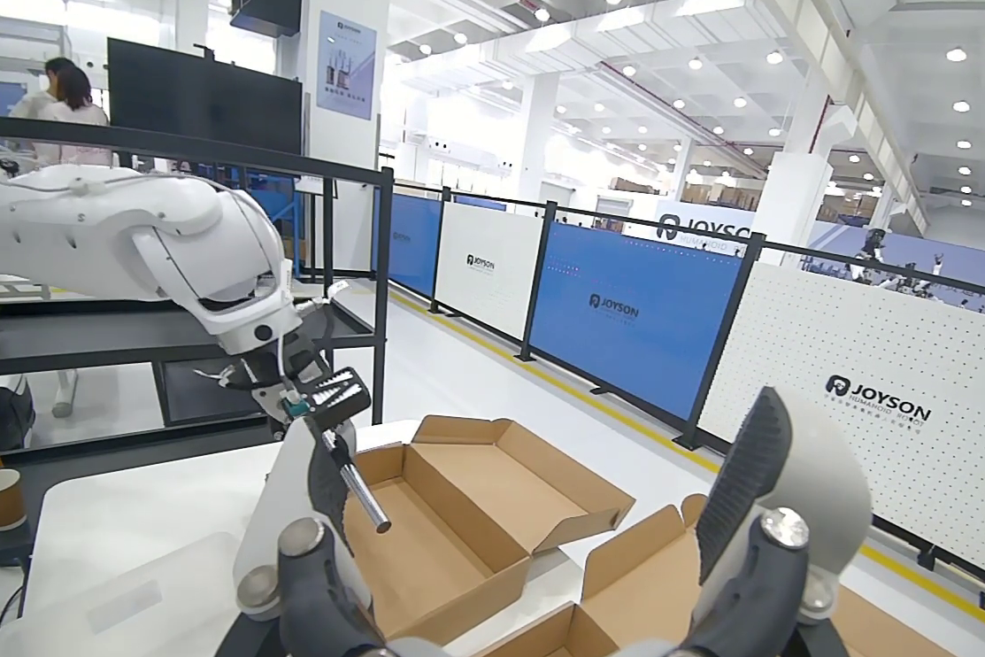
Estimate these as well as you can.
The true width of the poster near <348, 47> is 0.33 meters.
